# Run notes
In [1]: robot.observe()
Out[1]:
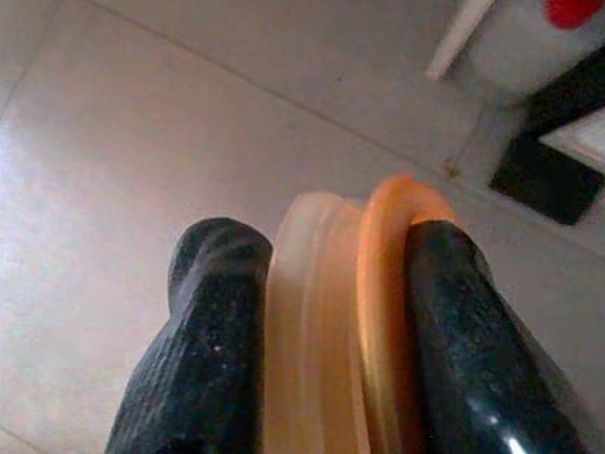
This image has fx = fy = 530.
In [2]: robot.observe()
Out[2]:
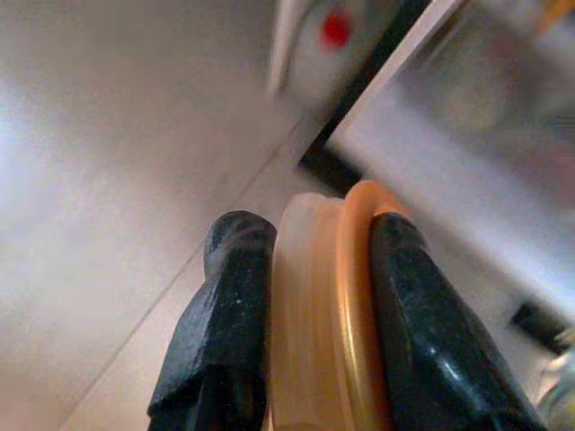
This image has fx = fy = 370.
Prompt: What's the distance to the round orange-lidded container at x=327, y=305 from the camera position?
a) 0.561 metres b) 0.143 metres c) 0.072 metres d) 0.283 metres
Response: c

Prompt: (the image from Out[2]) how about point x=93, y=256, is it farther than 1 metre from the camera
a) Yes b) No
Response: b

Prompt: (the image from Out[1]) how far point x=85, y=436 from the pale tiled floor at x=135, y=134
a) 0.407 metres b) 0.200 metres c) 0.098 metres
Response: a

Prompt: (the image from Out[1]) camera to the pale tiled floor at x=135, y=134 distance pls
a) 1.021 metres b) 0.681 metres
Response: b

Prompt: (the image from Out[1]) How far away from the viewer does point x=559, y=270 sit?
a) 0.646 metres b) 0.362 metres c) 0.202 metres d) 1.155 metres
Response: a

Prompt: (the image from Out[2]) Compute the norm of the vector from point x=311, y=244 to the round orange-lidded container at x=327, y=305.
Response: 0.016 metres

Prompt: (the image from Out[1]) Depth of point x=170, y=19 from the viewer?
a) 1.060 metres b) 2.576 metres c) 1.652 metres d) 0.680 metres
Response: d

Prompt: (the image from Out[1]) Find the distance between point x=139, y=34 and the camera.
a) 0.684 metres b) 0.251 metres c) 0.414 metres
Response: a

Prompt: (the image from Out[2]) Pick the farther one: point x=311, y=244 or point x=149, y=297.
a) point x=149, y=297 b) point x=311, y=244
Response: a

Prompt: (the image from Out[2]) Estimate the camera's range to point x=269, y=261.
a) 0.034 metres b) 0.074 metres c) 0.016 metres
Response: b

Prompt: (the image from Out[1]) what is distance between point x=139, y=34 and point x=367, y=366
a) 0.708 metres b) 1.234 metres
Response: a

